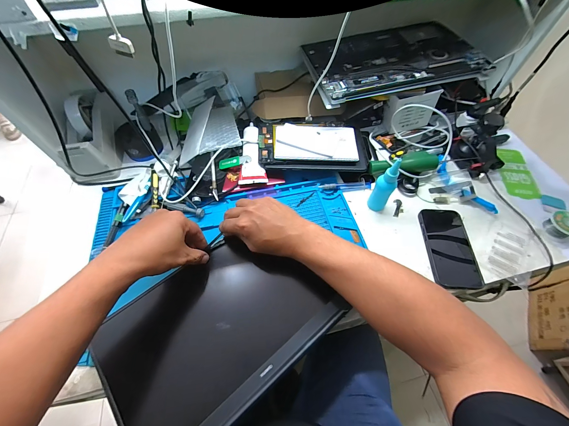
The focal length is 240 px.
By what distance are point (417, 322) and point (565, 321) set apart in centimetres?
115.1

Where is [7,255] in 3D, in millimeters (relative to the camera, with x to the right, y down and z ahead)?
(-1456, 223, 1281)

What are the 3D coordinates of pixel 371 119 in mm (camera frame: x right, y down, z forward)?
(223, -241, 626)

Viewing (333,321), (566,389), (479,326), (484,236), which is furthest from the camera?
(566,389)

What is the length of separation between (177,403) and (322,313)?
0.34 m

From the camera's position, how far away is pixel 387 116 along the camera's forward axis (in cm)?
58.4

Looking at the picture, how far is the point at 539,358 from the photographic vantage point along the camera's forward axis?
96.1 centimetres

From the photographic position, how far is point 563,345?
2.903ft

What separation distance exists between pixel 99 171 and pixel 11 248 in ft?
4.57

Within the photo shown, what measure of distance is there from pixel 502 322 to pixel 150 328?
131.5 centimetres

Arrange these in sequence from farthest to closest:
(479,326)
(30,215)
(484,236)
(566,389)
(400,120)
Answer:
(30,215) > (566,389) > (400,120) > (484,236) > (479,326)

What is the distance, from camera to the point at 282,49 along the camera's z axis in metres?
0.60

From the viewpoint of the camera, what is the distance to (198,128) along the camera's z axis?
20.31 inches

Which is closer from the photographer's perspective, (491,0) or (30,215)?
(491,0)

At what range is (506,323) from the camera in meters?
1.01

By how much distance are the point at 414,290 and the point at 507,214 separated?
0.35 m

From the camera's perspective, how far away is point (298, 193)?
50.2 cm

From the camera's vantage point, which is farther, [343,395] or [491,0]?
[491,0]

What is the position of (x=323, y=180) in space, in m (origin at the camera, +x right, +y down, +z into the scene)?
(0.084, -0.068, 0.514)

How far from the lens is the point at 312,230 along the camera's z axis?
0.35m

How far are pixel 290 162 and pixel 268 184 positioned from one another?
63 mm

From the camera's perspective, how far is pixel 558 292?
3.208 feet

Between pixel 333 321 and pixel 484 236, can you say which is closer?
pixel 333 321
